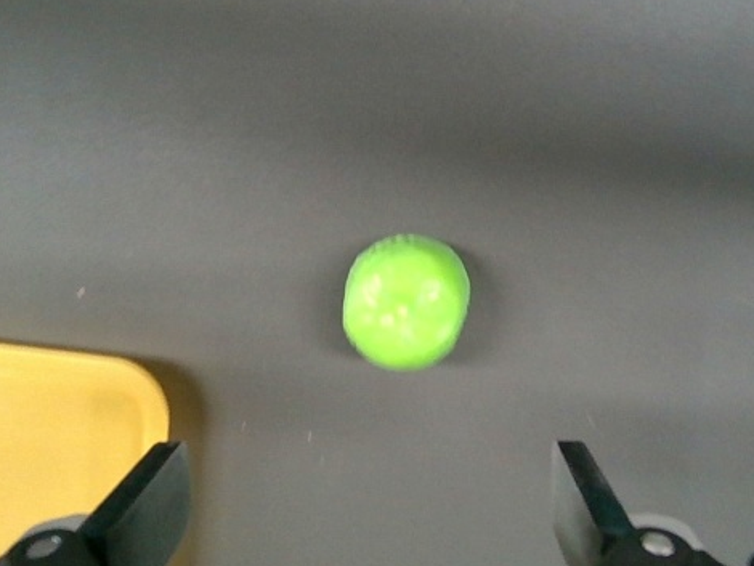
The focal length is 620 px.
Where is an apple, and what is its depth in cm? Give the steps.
Position in the image: (406, 303)
Endpoints: (394, 369), (417, 234)
Span in the image = √((417 - 394)² + (369 - 234)²) = 137 px
True span ≈ 7.1 cm
Depth = focal length · true span / span in the image = 620 · 7.1 / 137 = 32.1 cm
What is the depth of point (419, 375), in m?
0.38
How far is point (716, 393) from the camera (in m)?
0.37
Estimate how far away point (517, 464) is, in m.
0.38
